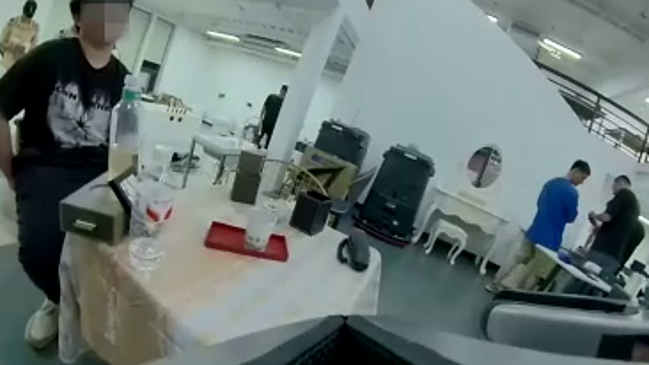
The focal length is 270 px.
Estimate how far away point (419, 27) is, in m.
3.272
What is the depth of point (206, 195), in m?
0.794
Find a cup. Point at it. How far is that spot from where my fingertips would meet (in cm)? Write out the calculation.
Where the fingertips would meet: pixel (359, 310), depth ≈ 11.0 cm
Cup: pixel (261, 218), depth ≈ 61.9 cm
Ahead = object depth - fingertip depth = 61.9 - 11.0 = 50.9 cm
Right of the fingertips ≈ -19.7 cm
Down from the fingertips ≈ 2.0 cm
Total distance = √(ahead² + right² + down²) = √(50.9² + (-19.7)² + 2.0²) = 54.6 cm
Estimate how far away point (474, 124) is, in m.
3.218
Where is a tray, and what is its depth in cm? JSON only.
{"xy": [226, 238], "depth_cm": 60.6}
